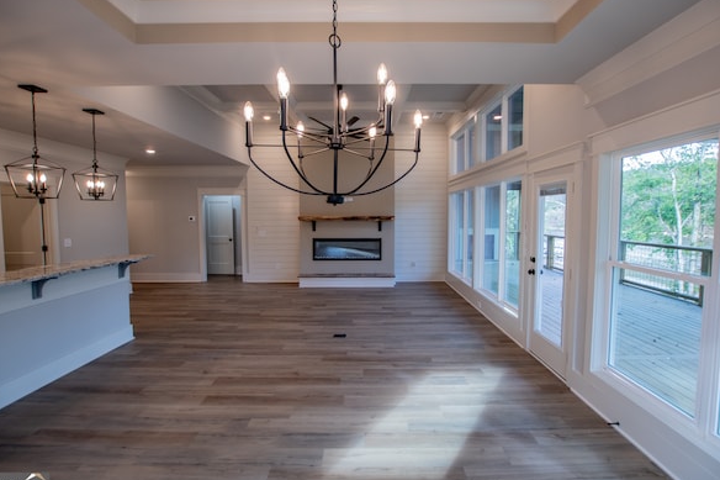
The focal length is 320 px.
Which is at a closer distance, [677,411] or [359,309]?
[677,411]

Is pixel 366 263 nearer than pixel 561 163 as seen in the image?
No

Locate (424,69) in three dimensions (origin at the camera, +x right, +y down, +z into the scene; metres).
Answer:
(0.51, -1.34, 2.51)

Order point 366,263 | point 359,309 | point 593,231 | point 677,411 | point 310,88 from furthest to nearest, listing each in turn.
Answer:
point 366,263
point 359,309
point 310,88
point 593,231
point 677,411

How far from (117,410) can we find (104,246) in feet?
14.2

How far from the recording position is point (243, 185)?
7418 millimetres

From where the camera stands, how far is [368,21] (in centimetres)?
211

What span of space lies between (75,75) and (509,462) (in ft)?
13.9

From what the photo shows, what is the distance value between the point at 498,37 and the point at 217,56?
196cm

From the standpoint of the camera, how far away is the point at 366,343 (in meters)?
3.92

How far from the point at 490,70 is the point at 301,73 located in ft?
4.95

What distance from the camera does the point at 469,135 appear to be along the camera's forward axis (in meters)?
5.90

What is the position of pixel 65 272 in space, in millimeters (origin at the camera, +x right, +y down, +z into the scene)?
(-2698, 292, 3024)

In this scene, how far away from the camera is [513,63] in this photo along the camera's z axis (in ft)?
7.80

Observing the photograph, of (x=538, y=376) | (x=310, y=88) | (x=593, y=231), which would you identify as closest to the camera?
(x=593, y=231)

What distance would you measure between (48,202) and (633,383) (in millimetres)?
7383

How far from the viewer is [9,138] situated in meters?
4.23

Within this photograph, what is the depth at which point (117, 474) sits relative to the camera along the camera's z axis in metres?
1.99

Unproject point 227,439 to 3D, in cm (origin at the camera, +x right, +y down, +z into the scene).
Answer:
(-92, 139, 228)

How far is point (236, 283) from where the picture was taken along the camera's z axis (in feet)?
24.4

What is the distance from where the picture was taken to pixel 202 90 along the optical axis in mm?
4792

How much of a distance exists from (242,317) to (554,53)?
4889mm

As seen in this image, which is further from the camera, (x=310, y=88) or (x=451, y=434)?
(x=310, y=88)
